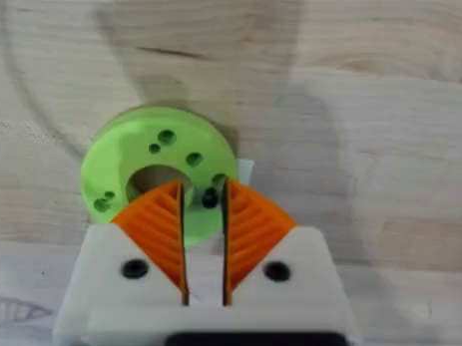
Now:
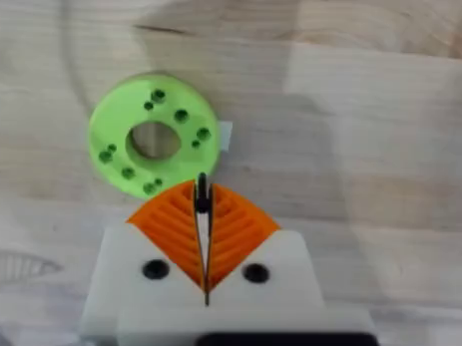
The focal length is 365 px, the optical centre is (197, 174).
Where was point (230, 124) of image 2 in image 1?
[250, 162]
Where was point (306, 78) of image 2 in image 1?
[344, 110]
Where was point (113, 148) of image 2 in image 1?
[111, 194]
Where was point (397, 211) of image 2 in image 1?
[435, 254]
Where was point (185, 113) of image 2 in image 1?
[196, 150]
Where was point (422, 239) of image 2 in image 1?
[459, 281]
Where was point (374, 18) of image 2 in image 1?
[433, 42]
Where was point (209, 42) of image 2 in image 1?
[228, 68]
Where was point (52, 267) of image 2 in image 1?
[41, 312]
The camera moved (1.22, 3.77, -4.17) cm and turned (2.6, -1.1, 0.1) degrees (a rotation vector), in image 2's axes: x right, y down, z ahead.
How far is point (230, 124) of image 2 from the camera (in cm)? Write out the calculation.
In image 1: (250, 162)
Lens distortion: small
Corrected for the turn = (250, 162) rotated by (-2.6, 1.1, -0.1) degrees = (257, 178)
Parallax in y = 178 - 124 = 54 px
Pixels from centre = 178 - 174 = 4 px
Depth = (focal length × move down - pixels from centre × move ahead) / parallax = (365 × 3.77 - 4 × (-4.17)) / 54 = (1376.05 - (-16.68)) / 54 = 1392.73 / 54 = 25.8 cm
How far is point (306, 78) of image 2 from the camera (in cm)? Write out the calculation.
In image 1: (344, 110)
Lens distortion: small
Corrected for the turn = (344, 110) rotated by (-2.6, 1.1, -0.1) degrees = (351, 126)
Parallax in y = 126 - 78 = 48 px
Pixels from centre = 126 - 174 = -48 px
Depth = (focal length × move down - pixels from centre × move ahead) / parallax = (365 × 3.77 - (-48) × (-4.17)) / 48 = (1376.05 - 200.16) / 48 = 1175.89 / 48 = 24.5 cm
